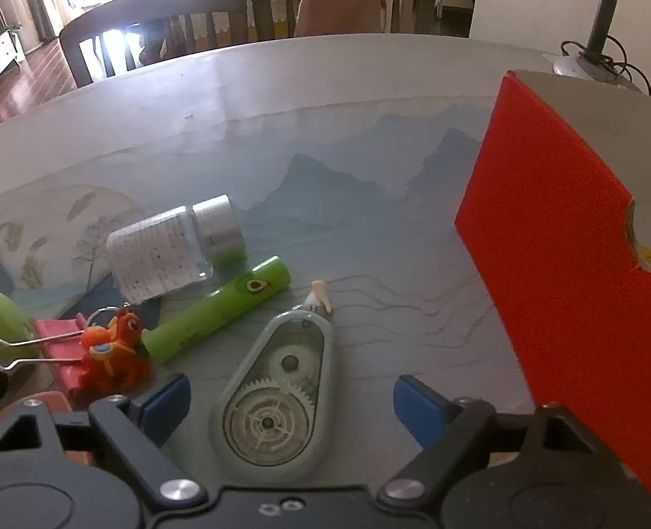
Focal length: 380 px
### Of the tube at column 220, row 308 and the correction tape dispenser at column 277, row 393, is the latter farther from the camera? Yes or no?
no

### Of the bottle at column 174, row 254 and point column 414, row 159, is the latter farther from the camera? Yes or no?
yes

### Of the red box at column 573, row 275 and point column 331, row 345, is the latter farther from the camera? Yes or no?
yes

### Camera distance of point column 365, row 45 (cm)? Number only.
40.1

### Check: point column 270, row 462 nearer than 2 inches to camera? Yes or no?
no

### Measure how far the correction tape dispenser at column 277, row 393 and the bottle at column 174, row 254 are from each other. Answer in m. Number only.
0.081

